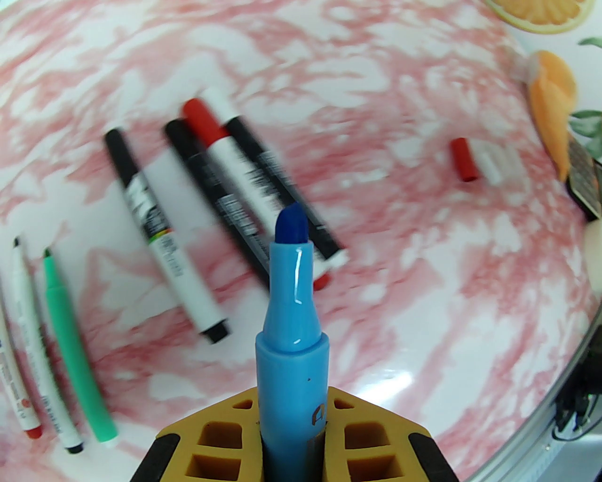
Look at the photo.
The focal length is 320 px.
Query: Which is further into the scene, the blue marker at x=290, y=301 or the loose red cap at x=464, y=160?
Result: The loose red cap.
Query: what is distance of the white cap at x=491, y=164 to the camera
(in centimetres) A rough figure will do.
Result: About 25 cm.
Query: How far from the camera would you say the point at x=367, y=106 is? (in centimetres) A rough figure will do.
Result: About 24 cm.
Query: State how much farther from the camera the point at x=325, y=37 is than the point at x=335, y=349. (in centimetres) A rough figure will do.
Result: About 6 cm.
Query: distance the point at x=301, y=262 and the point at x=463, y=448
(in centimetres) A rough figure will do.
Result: About 26 cm.
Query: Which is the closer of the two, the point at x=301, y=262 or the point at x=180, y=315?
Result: The point at x=301, y=262.
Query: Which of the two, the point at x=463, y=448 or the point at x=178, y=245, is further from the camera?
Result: The point at x=463, y=448.
